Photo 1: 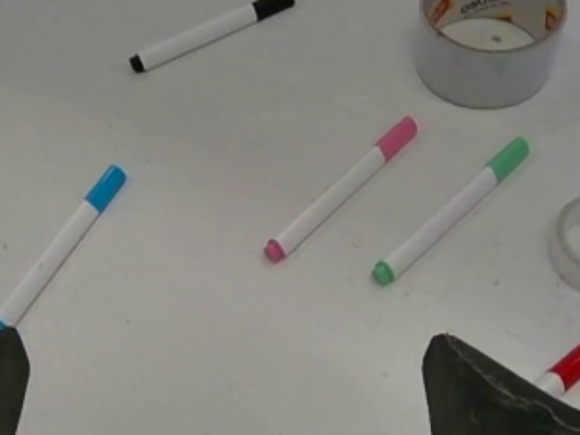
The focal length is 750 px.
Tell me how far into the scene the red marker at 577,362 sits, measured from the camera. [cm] 36.2
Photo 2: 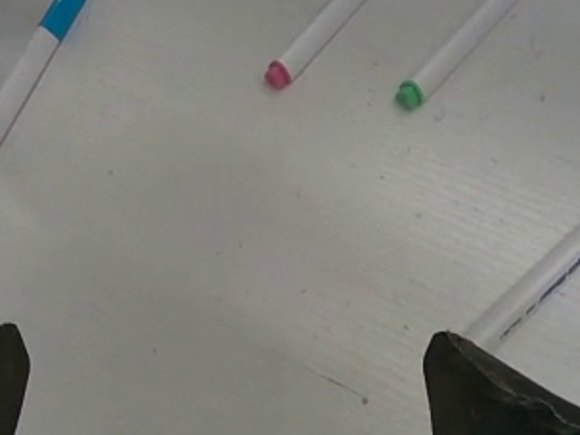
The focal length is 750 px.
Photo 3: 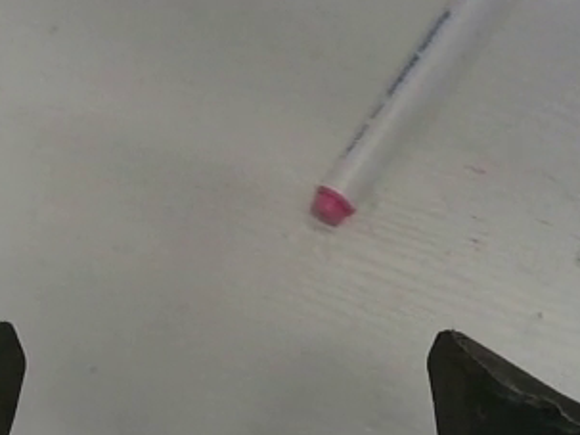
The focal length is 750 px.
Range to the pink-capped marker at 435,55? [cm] 22.7
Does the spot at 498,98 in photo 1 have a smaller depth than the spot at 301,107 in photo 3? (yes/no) No
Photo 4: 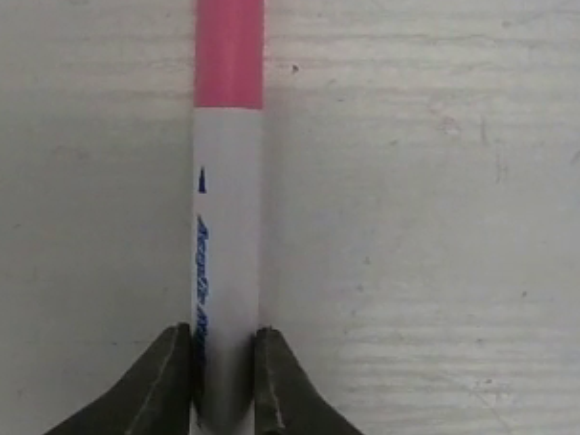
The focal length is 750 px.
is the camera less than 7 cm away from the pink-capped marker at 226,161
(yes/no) No
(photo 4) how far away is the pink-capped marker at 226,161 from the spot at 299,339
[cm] 3.9
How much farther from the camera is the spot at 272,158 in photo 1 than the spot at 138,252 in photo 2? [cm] 12.8
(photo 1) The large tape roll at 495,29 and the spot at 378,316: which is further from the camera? large tape roll at 495,29
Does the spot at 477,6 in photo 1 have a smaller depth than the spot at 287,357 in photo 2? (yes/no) No
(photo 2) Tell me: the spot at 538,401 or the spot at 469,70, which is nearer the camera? spot at 538,401
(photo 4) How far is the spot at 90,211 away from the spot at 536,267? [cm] 8.8
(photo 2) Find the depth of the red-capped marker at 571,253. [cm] 31.3
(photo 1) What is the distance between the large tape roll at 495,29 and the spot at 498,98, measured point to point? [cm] 6.8
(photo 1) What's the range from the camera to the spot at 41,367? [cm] 39.3
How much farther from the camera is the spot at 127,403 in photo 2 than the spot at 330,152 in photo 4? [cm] 16.1
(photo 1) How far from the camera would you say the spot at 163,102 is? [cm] 49.2
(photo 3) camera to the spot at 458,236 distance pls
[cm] 22.7
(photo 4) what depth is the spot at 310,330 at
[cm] 14.9
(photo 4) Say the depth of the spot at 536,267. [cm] 15.0
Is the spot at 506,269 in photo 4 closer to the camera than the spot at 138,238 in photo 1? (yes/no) Yes
